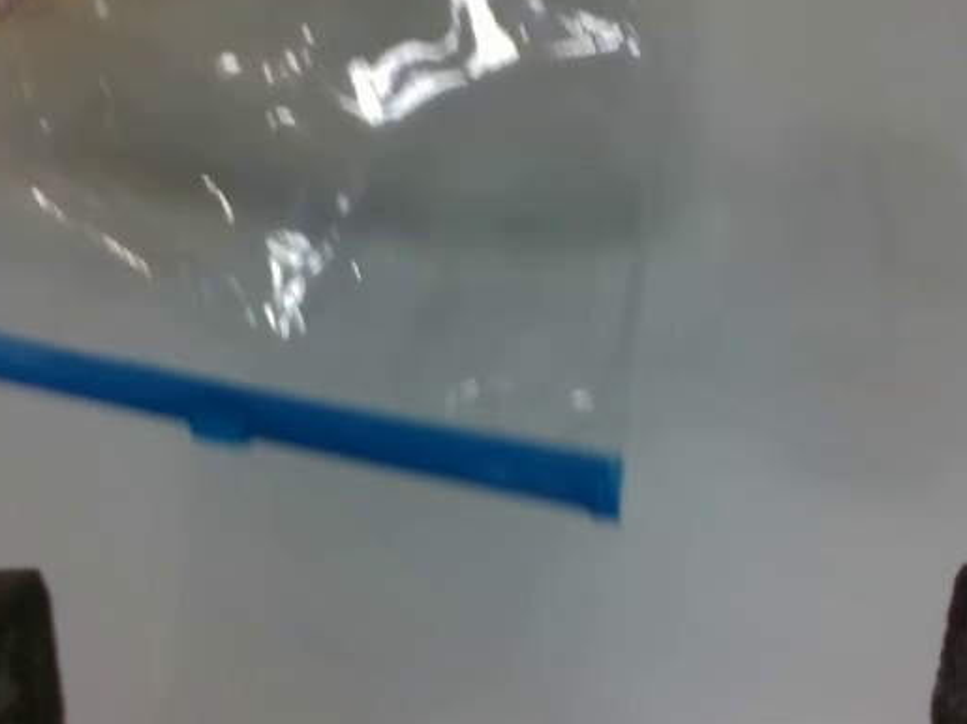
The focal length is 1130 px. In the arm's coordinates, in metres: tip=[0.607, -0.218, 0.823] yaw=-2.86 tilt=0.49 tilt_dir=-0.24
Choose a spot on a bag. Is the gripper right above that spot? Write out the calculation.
Bag: at (481, 184)
Spot straight below the gripper: (717, 436)
Offset right in the picture ≈ -0.050 m
Offset up in the picture ≈ 0.048 m
Picture right, in the arm's axes = (cos(yaw), sin(yaw)) = (cos(-2.86), sin(-2.86)) = (-0.961, -0.278)
Picture up, in the arm's axes = (-sin(yaw), cos(yaw)) = (0.278, -0.961)
Move = offset right * picture right + offset up * picture up = -0.050 * (-0.961, -0.278) + 0.048 * (0.278, -0.961) = (0.061, -0.032) m
Goal = tip + move = (0.607, -0.218) + (0.061, -0.032) = (0.668, -0.250) m
Length of the move = sqrt(0.061^2 + (-0.032)^2) = 0.069 m
Lined up (within 0.02 m)? 0.069 >= 0.02, so no
